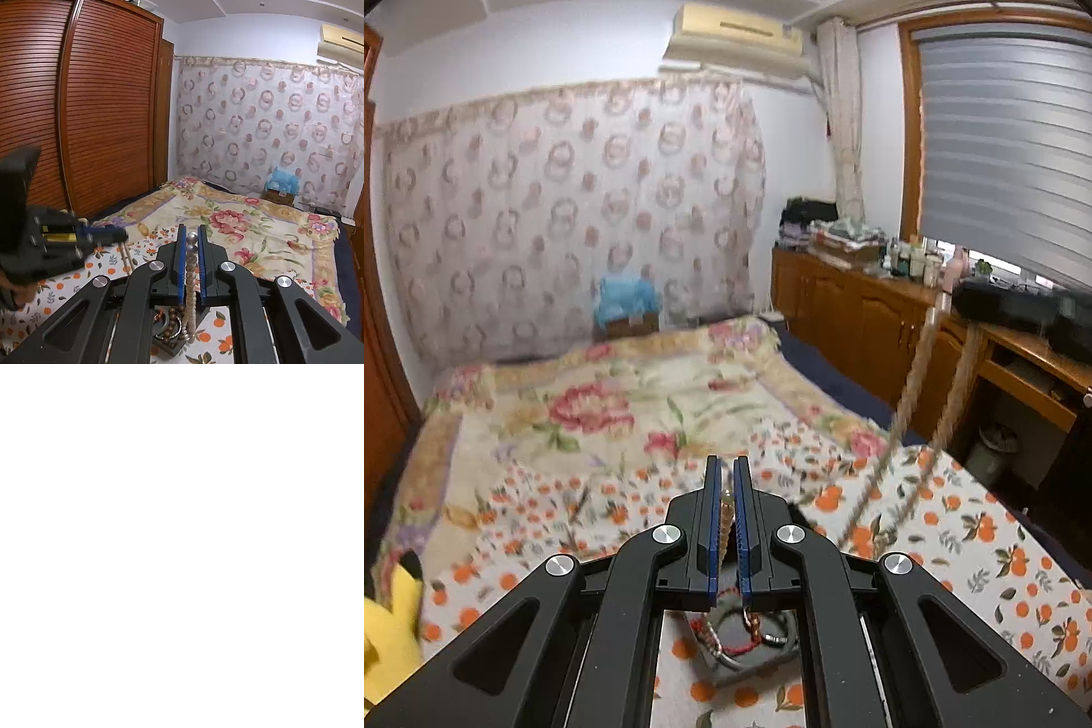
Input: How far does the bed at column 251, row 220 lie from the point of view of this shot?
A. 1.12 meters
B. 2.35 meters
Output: A.
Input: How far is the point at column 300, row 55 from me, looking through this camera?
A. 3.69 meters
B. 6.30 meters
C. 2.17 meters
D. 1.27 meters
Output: D.
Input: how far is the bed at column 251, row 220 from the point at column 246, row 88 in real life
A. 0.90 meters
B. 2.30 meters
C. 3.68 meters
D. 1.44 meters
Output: D.
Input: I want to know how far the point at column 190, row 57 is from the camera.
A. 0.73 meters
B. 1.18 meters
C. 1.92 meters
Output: C.
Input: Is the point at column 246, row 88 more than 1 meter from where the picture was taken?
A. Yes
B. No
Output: A.
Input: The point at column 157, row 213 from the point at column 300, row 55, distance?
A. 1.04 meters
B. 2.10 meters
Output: B.
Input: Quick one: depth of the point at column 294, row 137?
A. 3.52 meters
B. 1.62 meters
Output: B.
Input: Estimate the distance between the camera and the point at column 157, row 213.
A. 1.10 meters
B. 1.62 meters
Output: A.
